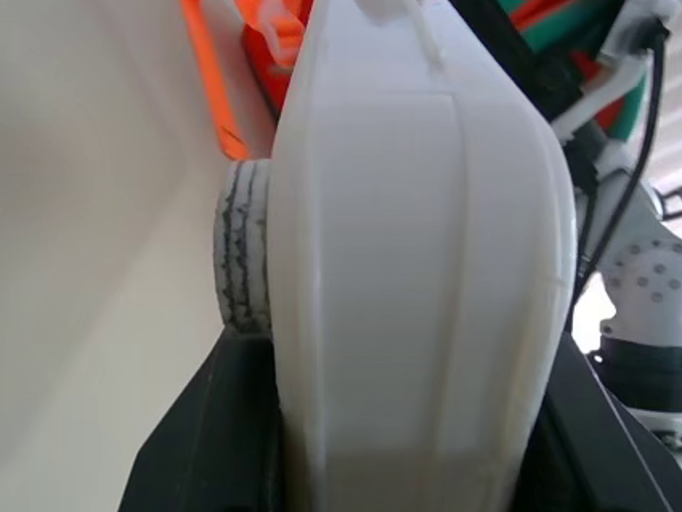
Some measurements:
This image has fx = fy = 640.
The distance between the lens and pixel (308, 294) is 5.5 centimetres.
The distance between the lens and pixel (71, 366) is 17.7 centimetres.
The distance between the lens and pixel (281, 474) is 6.2 centimetres.
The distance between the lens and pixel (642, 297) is 37.0 centimetres.
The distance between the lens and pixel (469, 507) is 6.2 centimetres.
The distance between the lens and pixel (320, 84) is 6.2 centimetres.
